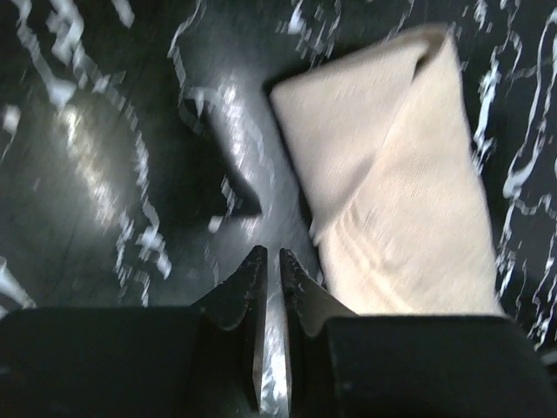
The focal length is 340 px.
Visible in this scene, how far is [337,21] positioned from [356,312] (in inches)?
5.77

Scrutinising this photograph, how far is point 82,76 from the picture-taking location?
0.128 meters

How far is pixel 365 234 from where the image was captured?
0.169 metres

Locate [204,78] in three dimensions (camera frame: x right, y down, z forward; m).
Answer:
(-0.032, -0.055, 0.141)

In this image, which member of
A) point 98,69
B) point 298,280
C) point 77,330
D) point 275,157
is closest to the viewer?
point 77,330

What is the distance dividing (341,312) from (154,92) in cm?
11.3

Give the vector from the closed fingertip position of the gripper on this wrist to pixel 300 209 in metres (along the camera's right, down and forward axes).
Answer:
(0.013, -0.021, 0.028)

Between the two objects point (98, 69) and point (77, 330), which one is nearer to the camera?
point (77, 330)

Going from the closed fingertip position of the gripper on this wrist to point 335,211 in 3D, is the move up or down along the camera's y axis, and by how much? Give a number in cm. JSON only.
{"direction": "up", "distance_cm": 2.0}

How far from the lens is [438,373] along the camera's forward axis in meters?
0.031

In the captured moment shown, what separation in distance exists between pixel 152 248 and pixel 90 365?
0.457 ft

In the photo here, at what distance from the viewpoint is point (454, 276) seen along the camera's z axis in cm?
18.4

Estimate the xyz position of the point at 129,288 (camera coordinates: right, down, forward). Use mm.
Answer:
(-75, 38, 167)

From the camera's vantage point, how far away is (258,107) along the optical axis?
15.1 cm

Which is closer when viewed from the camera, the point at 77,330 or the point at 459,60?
the point at 77,330

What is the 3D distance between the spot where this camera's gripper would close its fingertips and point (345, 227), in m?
0.039

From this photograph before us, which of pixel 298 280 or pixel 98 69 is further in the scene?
pixel 98 69

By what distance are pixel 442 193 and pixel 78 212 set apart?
6.73 inches

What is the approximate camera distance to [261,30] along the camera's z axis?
13.9 centimetres

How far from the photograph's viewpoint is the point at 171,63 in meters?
0.135

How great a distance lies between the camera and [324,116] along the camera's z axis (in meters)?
0.135

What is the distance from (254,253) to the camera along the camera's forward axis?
0.437 feet

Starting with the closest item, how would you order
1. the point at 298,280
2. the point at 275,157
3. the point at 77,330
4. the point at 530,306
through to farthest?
the point at 77,330 → the point at 298,280 → the point at 275,157 → the point at 530,306

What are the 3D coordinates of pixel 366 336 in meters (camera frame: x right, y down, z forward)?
(0.008, 0.012, 0.033)

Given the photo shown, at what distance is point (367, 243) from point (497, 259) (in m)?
0.129

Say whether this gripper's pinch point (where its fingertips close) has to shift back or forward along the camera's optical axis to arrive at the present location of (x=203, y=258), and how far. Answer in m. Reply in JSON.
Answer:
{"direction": "forward", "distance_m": 0.023}

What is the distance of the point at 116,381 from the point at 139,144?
130 mm
